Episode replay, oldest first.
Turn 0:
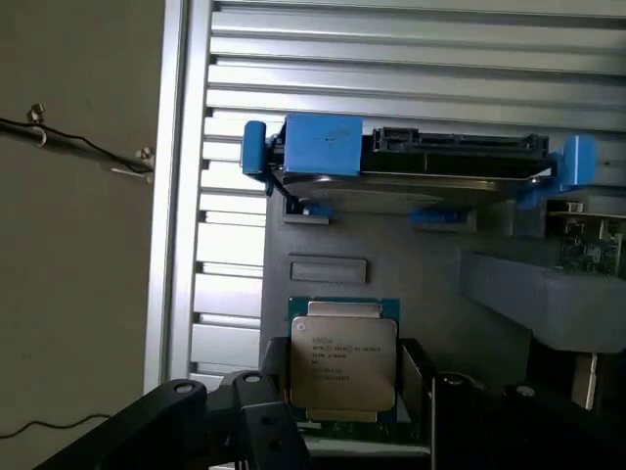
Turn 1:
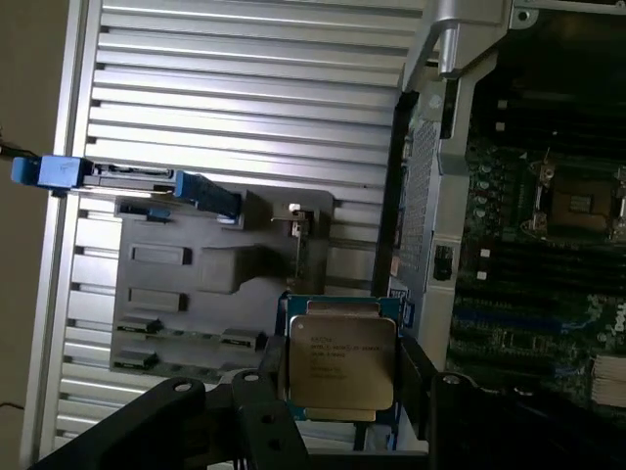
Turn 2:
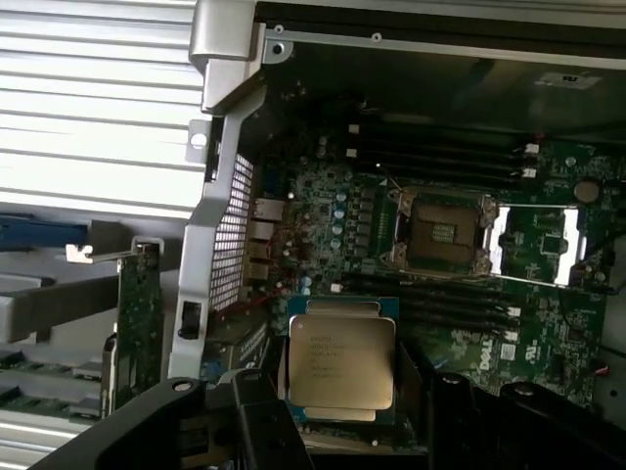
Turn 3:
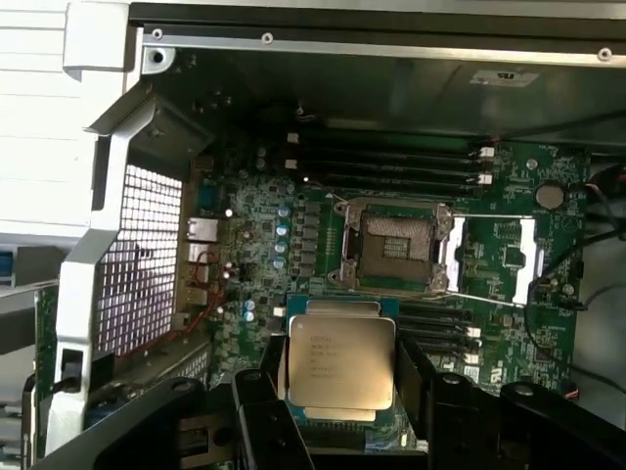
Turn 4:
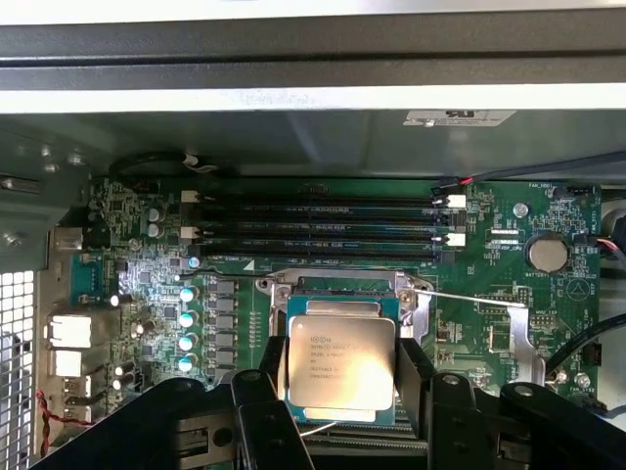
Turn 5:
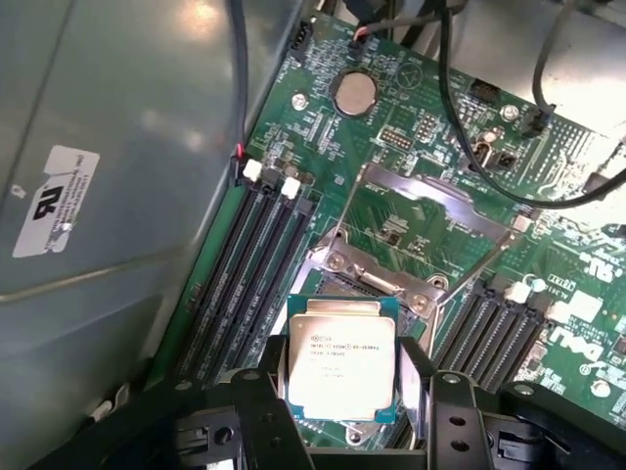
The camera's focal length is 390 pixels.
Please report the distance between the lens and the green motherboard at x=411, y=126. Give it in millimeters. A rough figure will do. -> 191mm
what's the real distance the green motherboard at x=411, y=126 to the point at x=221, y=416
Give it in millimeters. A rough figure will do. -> 156mm
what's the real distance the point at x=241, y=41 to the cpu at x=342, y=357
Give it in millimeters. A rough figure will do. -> 126mm
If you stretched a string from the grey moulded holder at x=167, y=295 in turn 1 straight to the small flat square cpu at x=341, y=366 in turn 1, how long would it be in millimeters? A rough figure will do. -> 286mm
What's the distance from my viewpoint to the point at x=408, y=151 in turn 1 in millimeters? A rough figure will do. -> 345mm
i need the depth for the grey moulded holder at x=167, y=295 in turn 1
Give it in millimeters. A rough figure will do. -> 379mm
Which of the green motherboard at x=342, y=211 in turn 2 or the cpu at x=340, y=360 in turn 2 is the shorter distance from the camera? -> the cpu
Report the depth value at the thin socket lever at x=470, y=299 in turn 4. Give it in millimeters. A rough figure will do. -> 189mm
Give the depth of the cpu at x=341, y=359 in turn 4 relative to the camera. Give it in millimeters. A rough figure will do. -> 142mm
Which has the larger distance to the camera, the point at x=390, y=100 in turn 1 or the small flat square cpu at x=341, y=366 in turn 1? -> the point at x=390, y=100 in turn 1
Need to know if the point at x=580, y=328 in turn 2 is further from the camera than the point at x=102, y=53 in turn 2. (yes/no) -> no
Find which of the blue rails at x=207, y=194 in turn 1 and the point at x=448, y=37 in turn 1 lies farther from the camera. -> the blue rails at x=207, y=194 in turn 1
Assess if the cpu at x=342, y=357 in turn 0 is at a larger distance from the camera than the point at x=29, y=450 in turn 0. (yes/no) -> no
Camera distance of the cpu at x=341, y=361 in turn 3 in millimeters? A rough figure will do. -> 141mm
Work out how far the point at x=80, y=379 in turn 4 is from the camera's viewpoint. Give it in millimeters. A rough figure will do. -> 227mm
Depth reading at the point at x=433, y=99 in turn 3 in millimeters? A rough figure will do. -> 241mm
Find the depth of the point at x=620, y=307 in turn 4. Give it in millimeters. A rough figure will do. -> 229mm
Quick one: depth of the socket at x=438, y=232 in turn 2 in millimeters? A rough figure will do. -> 337mm
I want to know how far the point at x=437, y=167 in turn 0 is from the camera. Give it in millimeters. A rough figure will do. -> 130mm
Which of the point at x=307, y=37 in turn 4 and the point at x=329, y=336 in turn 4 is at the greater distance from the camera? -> the point at x=329, y=336 in turn 4
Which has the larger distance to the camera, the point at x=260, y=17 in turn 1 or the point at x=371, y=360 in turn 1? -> the point at x=260, y=17 in turn 1
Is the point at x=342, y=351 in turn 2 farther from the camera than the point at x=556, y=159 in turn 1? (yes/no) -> no
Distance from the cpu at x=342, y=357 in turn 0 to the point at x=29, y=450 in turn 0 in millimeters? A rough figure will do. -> 1484mm
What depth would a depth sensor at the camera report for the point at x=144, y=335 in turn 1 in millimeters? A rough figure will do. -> 368mm
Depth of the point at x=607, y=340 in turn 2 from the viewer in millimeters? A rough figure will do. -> 323mm
